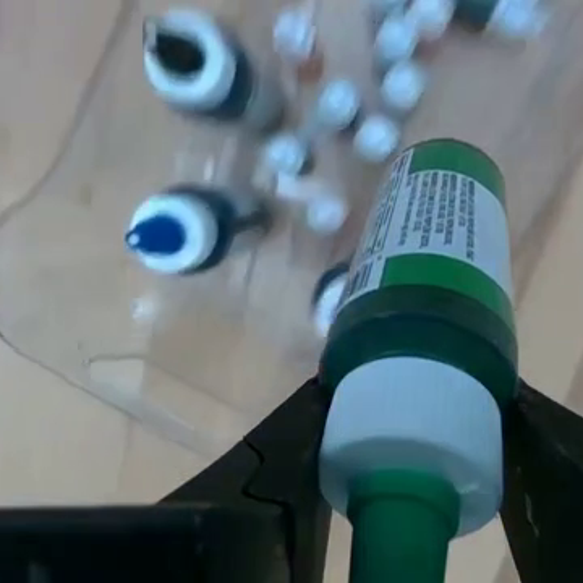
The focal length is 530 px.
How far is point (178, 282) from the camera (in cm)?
29.0
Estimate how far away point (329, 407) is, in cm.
8.8
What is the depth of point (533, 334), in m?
0.291
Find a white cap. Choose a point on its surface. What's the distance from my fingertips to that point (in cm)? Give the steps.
Where the fingertips would meet: at (402, 388), depth ≈ 11.0 cm
White cap: at (376, 138), depth ≈ 27.2 cm
Ahead = object depth − fingertip depth = 27.2 − 11.0 = 16.2 cm
Right of the fingertips ≈ 0.2 cm
Down from the fingertips ≈ -10.1 cm
Total distance = √(ahead² + right² + down²) = √(16.2² + 0.2² + (-10.1)²) = 19.1 cm
